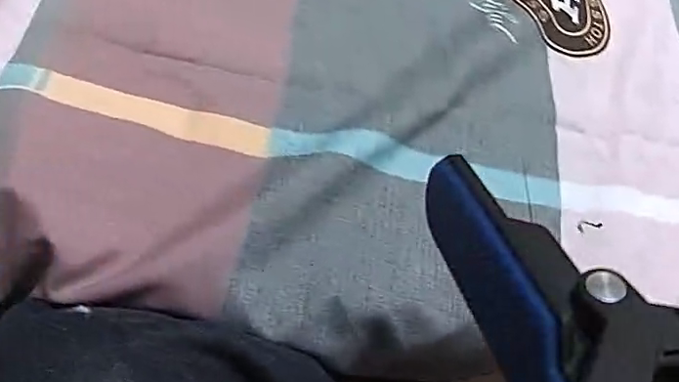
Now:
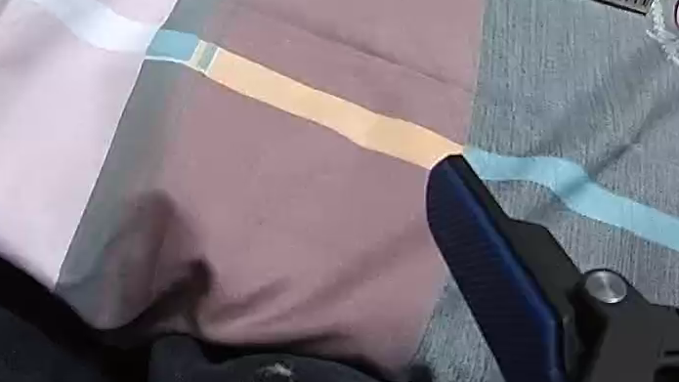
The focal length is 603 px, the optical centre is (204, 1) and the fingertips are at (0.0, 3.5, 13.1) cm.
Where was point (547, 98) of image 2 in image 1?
[359, 78]
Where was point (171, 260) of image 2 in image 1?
[22, 241]
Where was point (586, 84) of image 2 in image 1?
[401, 60]
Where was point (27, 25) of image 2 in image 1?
out of view
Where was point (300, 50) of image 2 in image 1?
[122, 65]
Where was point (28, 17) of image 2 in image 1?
out of view
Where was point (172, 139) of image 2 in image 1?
[17, 148]
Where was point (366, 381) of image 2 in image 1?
[195, 329]
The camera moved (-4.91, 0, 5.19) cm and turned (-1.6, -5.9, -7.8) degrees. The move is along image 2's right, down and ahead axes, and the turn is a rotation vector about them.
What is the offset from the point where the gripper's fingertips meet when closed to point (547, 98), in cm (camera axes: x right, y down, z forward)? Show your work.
Same point in image 1: (359, 78)
Lens distortion: too large to triangulate
Depth by eye: about 22.4 cm
Right of the camera: about 14.6 cm
Down from the camera: about 4.1 cm
From the fingertips = (right, down, depth) - fingertips = (14.6, 4.1, 22.4) - (0.0, 3.5, 13.1) = (14.6, 0.6, 9.3) cm
Is that point where the fingertips would close? no
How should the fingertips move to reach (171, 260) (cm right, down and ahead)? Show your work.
Same point in image 1: (22, 241)
Lens distortion: too large to triangulate
Depth by eye: about 16.8 cm
Right of the camera: about -1.0 cm
Down from the camera: about 7.7 cm
From the fingertips = (right, down, depth) - fingertips = (-1.0, 7.7, 16.8) - (0.0, 3.5, 13.1) = (-1.0, 4.2, 3.7) cm
Is that point where the fingertips would close? no
